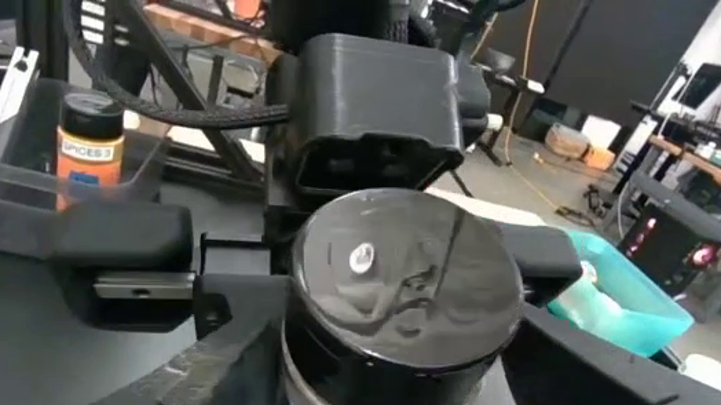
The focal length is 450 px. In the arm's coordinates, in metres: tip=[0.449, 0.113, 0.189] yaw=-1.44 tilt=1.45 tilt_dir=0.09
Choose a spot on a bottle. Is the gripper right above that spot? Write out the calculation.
Bottle: at (90, 128)
Where the gripper would land: (401, 320)
Error right in the picture ≈ -0.202 m
Error up in the picture ≈ 0.254 m
Picture right, in the arm's axes = (cos(yaw), sin(yaw)) = (cos(-1.44), sin(-1.44)) = (0.130, -0.991)
Picture up, in the arm's axes = (-sin(yaw), cos(yaw)) = (0.991, 0.130)
Move = error right * picture right + error up * picture up = -0.202 * (0.130, -0.991) + 0.254 * (0.991, 0.130) = (0.225, 0.233) m
Goal = tip + move = (0.449, 0.113) + (0.225, 0.233) = (0.674, 0.346) m
Distance to move = sqrt(0.225^2 + 0.233^2) = 0.324 m
Lined up (within 0.02 m)? 0.324 >= 0.02, so no
